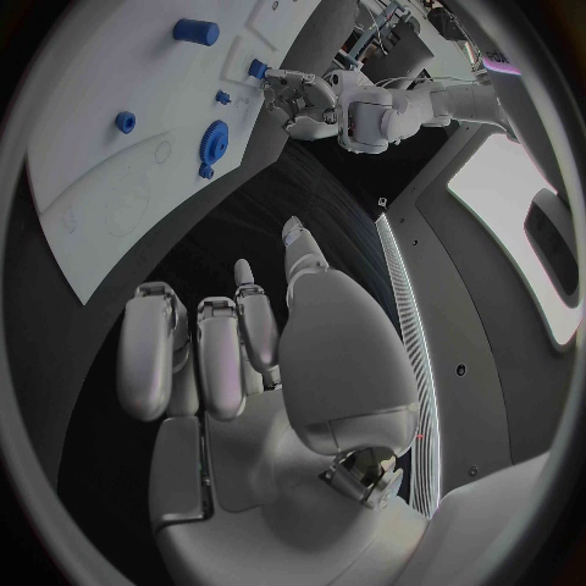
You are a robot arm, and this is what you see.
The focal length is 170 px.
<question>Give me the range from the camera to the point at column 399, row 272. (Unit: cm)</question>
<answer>172.4 centimeters</answer>
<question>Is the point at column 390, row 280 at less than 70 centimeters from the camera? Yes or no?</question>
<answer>no</answer>
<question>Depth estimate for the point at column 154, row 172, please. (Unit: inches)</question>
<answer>5.2 inches</answer>
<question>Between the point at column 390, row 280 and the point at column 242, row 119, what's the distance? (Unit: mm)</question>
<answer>2061 millimeters</answer>
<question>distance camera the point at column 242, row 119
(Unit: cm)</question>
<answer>23.2 centimeters</answer>
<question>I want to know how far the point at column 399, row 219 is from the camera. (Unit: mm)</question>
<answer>2163 millimeters</answer>
